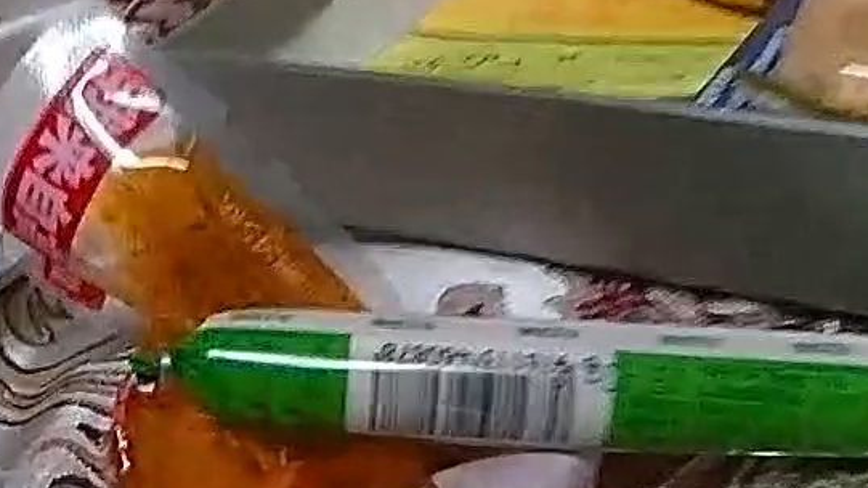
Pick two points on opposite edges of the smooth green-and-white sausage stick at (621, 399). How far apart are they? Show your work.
Actual span ≈ 1.7 cm
Opposite edges: (619, 450), (625, 325)
Span in the image = √((625 - 619)² + (450 - 325)²) = 125 px
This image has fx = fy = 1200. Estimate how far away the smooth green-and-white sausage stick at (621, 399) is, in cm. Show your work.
Distance = focal length × actual span / span in the image = 1200 × 1.7 / 125 = 16.3 cm
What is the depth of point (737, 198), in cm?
18.3
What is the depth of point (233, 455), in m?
0.172
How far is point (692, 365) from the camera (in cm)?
16.3
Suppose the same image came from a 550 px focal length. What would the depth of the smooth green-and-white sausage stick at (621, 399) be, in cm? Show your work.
Distance = focal length × actual span / span in the image = 550 × 1.7 / 125 = 7.5 cm
